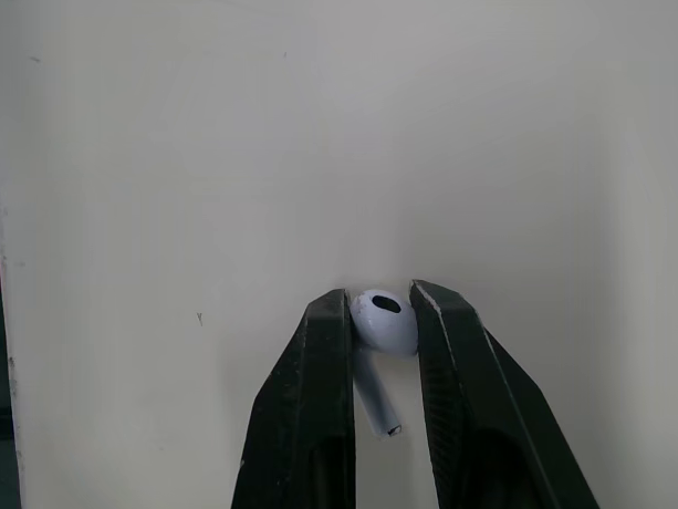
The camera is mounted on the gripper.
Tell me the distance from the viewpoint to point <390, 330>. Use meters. Close to 0.091 m.
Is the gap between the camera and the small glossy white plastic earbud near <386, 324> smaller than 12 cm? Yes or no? yes
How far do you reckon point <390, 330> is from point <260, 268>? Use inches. That's roughly 1.4 in.
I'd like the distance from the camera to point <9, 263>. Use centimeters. 10.8 cm or so.
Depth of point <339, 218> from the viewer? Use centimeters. Approximately 10.1 cm.
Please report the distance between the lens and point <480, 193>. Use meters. 0.098 m, roughly.
